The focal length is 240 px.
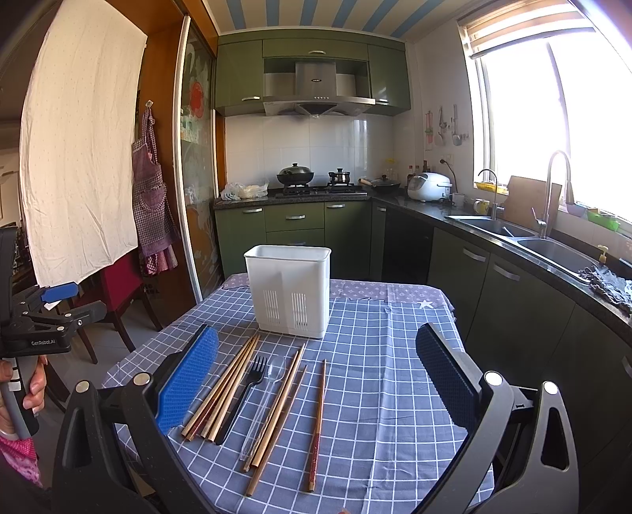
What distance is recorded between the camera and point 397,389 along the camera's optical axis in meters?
0.309

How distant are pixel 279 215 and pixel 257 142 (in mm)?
871

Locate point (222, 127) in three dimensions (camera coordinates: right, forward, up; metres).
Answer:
(-0.868, 1.961, 1.278)

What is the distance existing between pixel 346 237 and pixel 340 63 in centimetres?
164.5

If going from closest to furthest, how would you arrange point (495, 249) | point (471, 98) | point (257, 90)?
1. point (495, 249)
2. point (471, 98)
3. point (257, 90)

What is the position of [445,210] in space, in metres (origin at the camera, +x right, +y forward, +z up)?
(0.796, 1.295, 0.306)

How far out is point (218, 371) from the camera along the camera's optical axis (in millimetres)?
350

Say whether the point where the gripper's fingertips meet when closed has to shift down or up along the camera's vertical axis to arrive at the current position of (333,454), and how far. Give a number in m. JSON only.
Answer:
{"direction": "down", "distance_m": 0.193}

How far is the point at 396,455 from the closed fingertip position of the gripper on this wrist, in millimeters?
231

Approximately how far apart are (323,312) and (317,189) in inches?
69.34

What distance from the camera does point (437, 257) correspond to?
1.091 m

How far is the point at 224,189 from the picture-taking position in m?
1.999

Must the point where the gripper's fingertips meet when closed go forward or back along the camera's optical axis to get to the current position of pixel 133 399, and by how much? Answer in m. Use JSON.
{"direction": "back", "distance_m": 0.077}

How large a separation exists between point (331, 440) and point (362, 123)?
258.2 cm

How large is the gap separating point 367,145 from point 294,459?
8.416ft

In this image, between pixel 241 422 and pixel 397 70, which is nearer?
pixel 241 422

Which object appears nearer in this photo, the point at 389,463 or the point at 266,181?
the point at 389,463

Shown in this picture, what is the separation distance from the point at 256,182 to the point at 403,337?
2.165 m

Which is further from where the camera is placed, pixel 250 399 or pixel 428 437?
pixel 250 399

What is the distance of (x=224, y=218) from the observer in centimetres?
182.3

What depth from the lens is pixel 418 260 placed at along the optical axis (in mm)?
1277

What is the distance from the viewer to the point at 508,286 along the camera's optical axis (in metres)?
0.627

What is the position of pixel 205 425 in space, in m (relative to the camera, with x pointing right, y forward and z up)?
(-0.143, 0.246, -0.219)

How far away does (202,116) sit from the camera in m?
1.457

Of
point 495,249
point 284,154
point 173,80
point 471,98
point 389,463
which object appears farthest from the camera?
point 284,154

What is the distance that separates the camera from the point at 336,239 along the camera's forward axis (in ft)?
6.578

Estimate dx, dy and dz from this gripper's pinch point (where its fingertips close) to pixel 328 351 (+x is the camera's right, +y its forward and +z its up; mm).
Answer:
(24, 274, -121)
